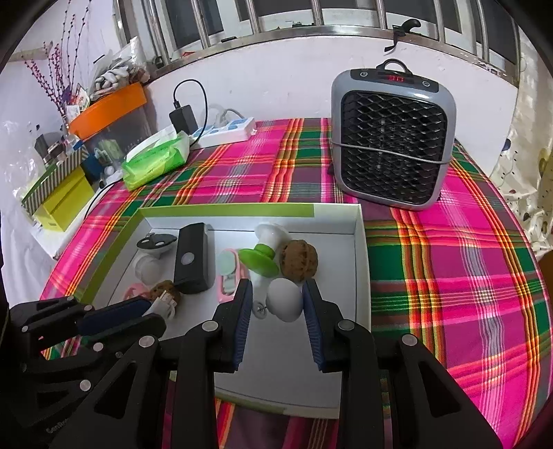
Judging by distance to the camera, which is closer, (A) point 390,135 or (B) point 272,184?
(A) point 390,135

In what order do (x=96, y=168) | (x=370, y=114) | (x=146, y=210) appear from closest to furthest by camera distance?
(x=370, y=114), (x=146, y=210), (x=96, y=168)

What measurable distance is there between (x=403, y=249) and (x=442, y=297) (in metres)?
0.056

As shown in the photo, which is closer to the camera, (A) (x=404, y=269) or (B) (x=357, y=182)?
(A) (x=404, y=269)

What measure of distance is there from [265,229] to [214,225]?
0.235ft

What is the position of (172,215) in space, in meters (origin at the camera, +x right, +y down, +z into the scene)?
(-0.109, -0.017, 0.209)

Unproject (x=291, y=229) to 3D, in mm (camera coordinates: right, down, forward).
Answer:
(14, -2, 189)

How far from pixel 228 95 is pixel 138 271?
470 millimetres

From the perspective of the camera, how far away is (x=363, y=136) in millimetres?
157

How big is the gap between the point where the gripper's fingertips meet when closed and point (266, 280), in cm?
3.4

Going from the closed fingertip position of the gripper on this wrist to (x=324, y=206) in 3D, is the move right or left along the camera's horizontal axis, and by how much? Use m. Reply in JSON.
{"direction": "right", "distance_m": 0.038}

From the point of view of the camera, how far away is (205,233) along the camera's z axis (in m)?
0.186

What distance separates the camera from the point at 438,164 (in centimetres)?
13.4

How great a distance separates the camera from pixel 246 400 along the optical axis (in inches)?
3.85

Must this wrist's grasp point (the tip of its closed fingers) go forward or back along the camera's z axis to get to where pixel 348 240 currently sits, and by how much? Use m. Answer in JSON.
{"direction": "forward", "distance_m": 0.046}

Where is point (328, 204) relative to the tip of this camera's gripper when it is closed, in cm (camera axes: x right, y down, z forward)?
(4.1, -5.7, 3.2)

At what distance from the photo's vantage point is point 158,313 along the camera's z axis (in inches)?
4.57

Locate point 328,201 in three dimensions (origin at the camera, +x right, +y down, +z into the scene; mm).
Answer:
(56, -32, 218)

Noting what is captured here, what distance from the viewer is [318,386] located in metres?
0.104

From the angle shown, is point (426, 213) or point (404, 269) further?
point (426, 213)

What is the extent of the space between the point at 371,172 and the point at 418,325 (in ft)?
0.444

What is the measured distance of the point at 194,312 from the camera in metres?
0.154

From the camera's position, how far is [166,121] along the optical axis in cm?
53.0

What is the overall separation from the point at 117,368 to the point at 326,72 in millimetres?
518

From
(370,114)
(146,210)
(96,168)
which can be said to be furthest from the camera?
(96,168)

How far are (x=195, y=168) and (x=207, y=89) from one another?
0.937 feet

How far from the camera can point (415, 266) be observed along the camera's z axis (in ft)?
0.483
